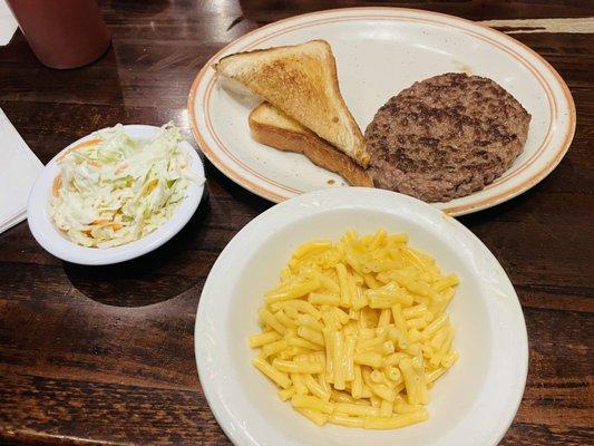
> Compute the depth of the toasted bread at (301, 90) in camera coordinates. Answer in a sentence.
The toasted bread at (301, 90) is at a depth of 56.8 cm.
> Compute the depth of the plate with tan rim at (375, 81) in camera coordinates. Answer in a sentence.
The plate with tan rim at (375, 81) is at a depth of 61.2 cm.
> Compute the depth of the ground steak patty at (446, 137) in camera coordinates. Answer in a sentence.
The ground steak patty at (446, 137) is at a depth of 52.2 cm.
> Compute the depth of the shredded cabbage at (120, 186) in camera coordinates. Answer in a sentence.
The shredded cabbage at (120, 186) is at a depth of 50.8 cm.
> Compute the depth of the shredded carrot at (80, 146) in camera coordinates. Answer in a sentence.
The shredded carrot at (80, 146) is at a depth of 53.1 cm.
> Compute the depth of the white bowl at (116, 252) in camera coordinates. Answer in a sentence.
The white bowl at (116, 252) is at a depth of 46.9 cm.
